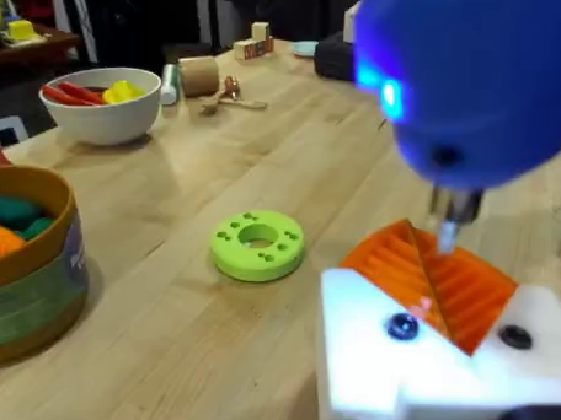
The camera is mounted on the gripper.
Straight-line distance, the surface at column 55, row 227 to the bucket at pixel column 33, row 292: 4.7 centimeters.
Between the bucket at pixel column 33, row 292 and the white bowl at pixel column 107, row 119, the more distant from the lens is the white bowl.
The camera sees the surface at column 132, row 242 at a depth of 45.2 centimeters.
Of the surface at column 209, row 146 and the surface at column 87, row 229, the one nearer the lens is the surface at column 87, row 229.
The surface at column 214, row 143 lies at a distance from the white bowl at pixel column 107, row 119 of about 13.9 centimeters.
